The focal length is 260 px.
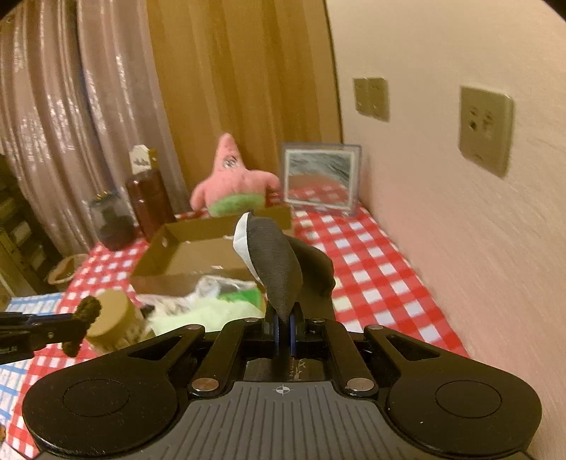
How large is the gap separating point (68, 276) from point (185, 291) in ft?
6.13

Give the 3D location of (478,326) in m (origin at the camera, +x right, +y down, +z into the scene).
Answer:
(0.269, 0.111, 0.279)

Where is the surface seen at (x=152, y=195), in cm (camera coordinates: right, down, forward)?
(-34.6, -13.4, 64.0)

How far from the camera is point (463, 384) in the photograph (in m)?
0.05

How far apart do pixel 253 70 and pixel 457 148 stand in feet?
1.92

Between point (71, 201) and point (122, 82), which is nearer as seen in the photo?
point (122, 82)

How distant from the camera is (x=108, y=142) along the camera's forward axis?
137.1cm

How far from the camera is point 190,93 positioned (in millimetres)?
630

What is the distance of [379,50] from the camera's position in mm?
380

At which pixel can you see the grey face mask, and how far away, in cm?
(274, 265), 10.7 cm

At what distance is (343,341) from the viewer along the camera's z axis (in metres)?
0.08

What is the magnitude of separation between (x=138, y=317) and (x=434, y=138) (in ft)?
1.64

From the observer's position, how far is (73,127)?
4.060 feet

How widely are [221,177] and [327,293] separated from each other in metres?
0.58

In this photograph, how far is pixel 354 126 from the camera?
63.7 cm

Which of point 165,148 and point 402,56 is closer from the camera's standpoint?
point 402,56

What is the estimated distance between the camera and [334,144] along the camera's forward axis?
0.61 m

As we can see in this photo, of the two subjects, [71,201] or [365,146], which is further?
[71,201]
